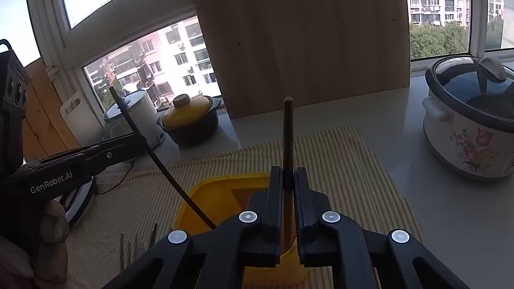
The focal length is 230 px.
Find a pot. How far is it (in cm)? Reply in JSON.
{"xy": [191, 121], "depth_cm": 53.5}
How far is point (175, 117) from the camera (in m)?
0.546
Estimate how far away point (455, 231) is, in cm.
24.1
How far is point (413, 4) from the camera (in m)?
0.592
